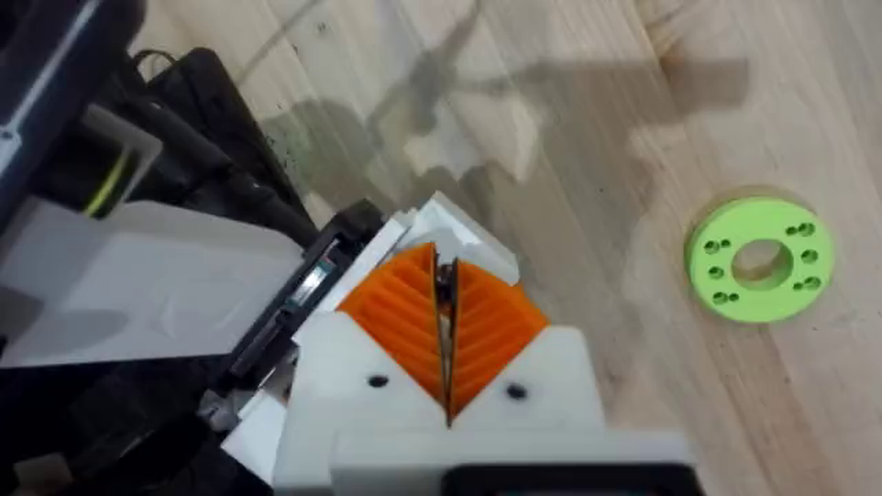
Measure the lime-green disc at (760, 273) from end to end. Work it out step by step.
Physical size ≈ 8.7 cm
Edge pixels: (760, 197), (760, 321)
Apparent size = 321 - 197 = 124 px
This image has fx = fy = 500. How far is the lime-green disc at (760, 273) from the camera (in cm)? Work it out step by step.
Distance from the camera = focal length · physical size / apparent size = 500 · 8.7 / 124 = 35.1 cm
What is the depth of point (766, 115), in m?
0.334
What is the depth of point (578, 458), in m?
0.100
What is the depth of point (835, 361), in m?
0.368
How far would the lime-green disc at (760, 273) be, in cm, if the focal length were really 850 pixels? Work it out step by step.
Distance from the camera = focal length · physical size / apparent size = 850 · 8.7 / 124 = 59.6 cm
